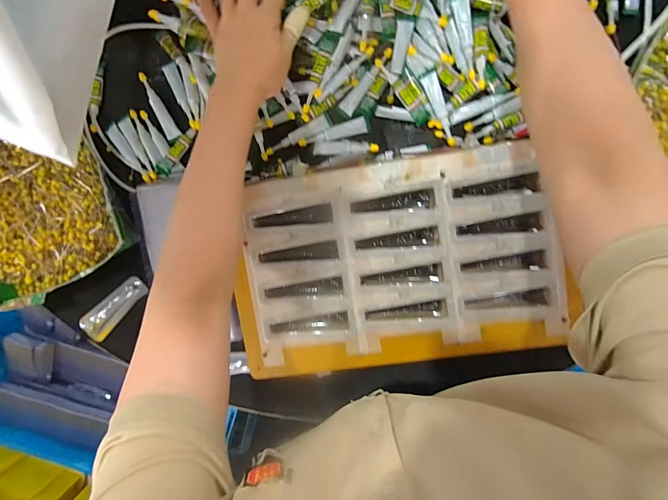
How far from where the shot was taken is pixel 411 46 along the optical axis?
36.7 cm

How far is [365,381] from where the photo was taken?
0.449 metres

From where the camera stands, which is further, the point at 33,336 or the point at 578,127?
the point at 33,336

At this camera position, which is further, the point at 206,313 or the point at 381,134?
the point at 381,134

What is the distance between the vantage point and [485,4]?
1.164 ft

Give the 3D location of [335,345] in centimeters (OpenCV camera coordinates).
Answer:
(0.1, 11.0, 39.8)

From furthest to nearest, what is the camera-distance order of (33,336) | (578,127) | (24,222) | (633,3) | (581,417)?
(33,336) > (24,222) > (633,3) > (578,127) > (581,417)

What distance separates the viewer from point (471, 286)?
1.240 ft

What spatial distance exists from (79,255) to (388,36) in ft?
1.394

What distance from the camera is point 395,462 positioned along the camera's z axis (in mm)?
222

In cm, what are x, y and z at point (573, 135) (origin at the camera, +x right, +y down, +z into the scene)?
(17.1, -8.1, 24.6)

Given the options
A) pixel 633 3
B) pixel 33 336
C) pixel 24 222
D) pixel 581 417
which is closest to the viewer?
pixel 581 417

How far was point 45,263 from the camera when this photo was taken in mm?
408

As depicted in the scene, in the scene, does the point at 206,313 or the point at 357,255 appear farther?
the point at 357,255

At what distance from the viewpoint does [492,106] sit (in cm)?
37.5

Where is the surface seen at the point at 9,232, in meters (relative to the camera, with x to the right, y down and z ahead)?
(-0.375, -0.020, 0.401)

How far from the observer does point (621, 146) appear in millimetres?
225

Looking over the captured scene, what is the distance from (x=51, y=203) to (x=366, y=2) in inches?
16.24

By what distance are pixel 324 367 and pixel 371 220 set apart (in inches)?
7.01

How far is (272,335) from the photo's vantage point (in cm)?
40.2

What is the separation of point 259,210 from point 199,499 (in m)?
0.259

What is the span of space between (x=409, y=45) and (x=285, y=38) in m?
0.130

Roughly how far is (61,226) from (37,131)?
7.51 inches
